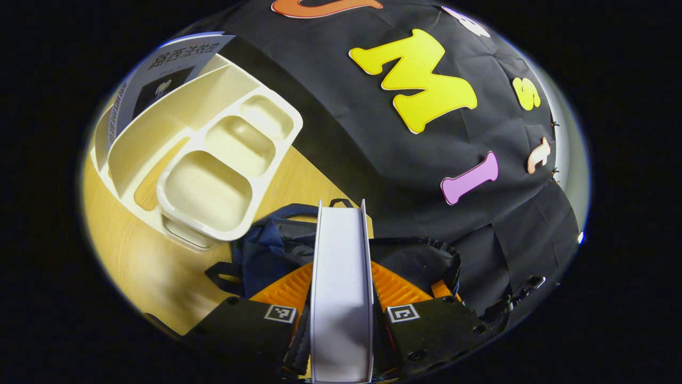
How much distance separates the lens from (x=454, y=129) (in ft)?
1.40

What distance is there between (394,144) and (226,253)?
0.54 m

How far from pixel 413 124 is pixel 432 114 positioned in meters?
0.08

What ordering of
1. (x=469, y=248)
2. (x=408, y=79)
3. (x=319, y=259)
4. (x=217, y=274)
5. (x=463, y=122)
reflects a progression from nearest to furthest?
1. (x=319, y=259)
2. (x=217, y=274)
3. (x=408, y=79)
4. (x=463, y=122)
5. (x=469, y=248)

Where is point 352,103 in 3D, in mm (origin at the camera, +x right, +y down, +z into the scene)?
(35, -289, 408)

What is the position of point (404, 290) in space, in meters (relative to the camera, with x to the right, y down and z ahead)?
(0.042, 0.071, 0.088)

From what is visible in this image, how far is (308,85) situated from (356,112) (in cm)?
16.3

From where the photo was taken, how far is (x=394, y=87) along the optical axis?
36.8cm

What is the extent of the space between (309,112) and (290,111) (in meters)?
0.23

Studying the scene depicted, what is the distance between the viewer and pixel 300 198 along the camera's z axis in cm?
45.6

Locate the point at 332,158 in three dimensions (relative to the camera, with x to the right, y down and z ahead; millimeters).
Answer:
(-28, -137, 548)

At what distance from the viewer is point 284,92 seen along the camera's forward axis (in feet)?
1.22

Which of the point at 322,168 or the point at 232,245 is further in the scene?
the point at 322,168

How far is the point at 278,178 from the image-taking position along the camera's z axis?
1.357 ft

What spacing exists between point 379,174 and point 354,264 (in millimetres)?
497

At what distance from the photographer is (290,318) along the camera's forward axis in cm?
5.6

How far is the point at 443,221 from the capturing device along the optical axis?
0.62 m

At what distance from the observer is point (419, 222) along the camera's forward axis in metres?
0.68

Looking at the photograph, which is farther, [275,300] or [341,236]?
[341,236]

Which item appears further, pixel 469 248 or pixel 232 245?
pixel 469 248

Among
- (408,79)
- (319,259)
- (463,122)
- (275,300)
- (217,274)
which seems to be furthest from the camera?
(463,122)

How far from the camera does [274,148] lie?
0.21 m

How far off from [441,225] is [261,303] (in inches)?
29.35
